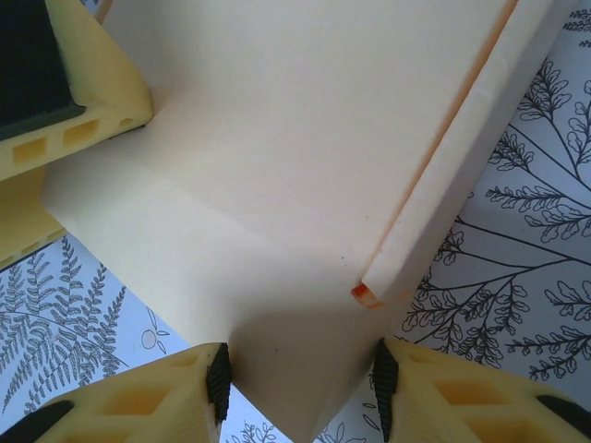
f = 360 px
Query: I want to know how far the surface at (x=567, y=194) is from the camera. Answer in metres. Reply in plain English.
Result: From the lens, the surface at (x=567, y=194) is about 0.093 metres away.
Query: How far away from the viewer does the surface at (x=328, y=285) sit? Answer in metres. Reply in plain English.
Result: The surface at (x=328, y=285) has a depth from the camera of 0.080 metres.
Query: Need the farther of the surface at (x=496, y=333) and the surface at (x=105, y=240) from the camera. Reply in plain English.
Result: Comparing how far the surface at (x=496, y=333) and the surface at (x=105, y=240) are from the camera, the farther is the surface at (x=105, y=240).
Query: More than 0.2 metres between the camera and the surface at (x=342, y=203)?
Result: No
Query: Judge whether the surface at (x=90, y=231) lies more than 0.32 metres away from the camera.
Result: No
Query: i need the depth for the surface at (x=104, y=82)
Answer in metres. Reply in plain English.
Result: The picture puts the surface at (x=104, y=82) at a depth of 0.084 metres.
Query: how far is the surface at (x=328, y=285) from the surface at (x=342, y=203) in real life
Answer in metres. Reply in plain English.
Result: The estimated distance from the surface at (x=328, y=285) to the surface at (x=342, y=203) is 0.019 metres.
